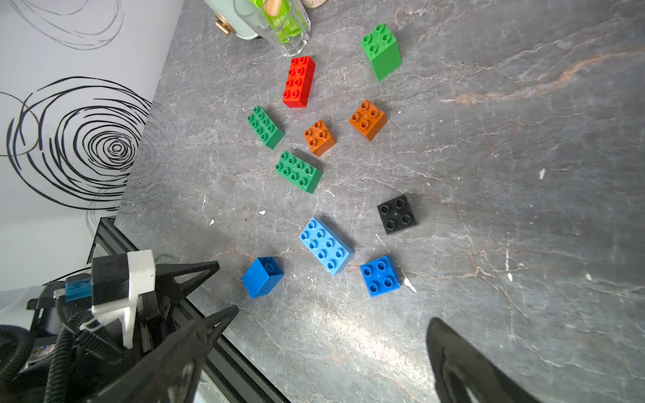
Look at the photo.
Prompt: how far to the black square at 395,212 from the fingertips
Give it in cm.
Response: 16.9 cm

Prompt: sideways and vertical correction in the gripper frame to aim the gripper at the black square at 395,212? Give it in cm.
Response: right by 8.1 cm / down by 2.8 cm

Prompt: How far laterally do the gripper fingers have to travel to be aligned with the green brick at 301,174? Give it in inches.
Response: left by 0.9 in

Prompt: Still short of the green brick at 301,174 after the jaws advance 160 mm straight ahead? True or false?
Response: true

